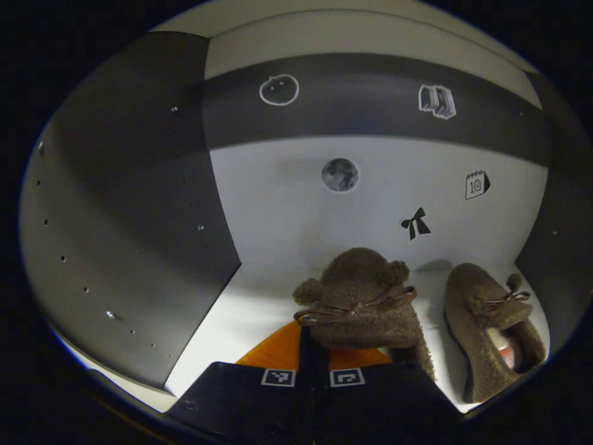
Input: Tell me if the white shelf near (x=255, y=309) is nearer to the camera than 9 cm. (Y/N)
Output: N
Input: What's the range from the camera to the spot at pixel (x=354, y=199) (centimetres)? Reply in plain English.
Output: The spot at pixel (x=354, y=199) has a depth from the camera of 20.5 cm.
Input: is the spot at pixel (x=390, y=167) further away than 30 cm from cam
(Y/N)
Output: N
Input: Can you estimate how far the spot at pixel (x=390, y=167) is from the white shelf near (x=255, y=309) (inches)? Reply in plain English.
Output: The Euclidean distance from the white shelf near (x=255, y=309) to the spot at pixel (x=390, y=167) measures 9.5 in.
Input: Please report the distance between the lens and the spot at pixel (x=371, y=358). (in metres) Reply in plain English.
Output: Relative to the camera, the spot at pixel (x=371, y=358) sits at a depth of 0.078 m.
